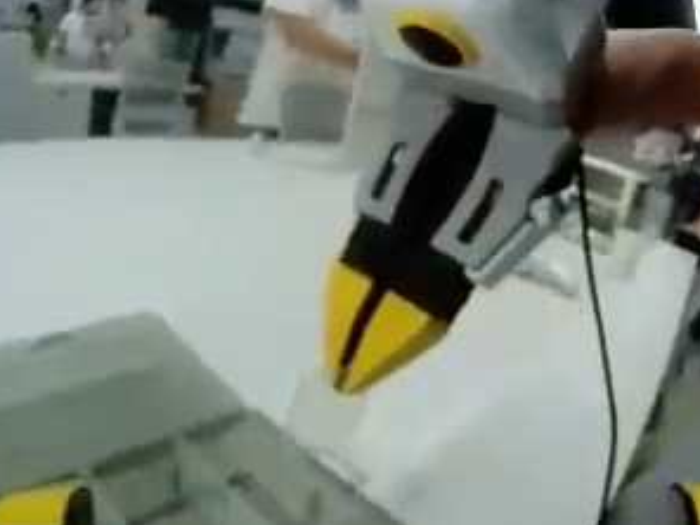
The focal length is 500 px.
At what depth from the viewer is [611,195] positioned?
1.153m

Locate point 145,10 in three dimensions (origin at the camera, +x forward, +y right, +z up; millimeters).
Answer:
(3353, -1616, 1970)

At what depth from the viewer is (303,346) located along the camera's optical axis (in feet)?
1.413

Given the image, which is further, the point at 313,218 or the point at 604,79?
the point at 313,218

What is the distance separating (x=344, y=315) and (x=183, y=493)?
0.360 feet

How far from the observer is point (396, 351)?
0.600 ft

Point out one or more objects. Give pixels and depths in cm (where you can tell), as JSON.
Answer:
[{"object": "clear compartment box", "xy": [188, 519]}, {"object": "divider", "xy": [325, 412], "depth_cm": 20.1}]

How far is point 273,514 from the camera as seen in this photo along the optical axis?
19.9 centimetres

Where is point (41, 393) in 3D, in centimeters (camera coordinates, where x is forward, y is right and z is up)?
(24.0, -17.7, -7.3)

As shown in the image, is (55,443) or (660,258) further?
(660,258)

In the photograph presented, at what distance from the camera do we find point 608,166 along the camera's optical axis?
1158 mm

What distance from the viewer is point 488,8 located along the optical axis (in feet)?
0.407

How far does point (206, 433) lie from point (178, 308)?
0.220 metres

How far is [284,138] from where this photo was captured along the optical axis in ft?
5.067

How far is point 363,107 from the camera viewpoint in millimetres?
1180

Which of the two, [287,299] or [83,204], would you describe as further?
[83,204]

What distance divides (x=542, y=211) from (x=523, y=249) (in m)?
0.015

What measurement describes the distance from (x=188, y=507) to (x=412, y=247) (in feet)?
0.483
